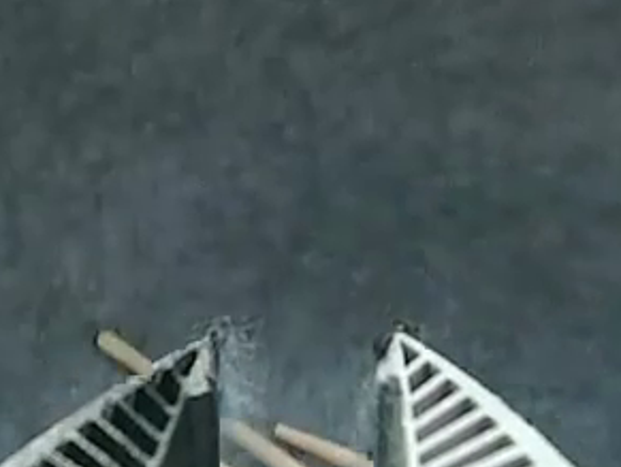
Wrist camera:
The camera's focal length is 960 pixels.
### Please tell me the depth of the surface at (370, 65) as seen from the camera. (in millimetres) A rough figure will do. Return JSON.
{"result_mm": 379}

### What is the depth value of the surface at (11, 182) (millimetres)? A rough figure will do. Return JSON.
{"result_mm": 358}

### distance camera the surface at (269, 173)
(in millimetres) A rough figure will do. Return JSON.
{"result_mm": 353}

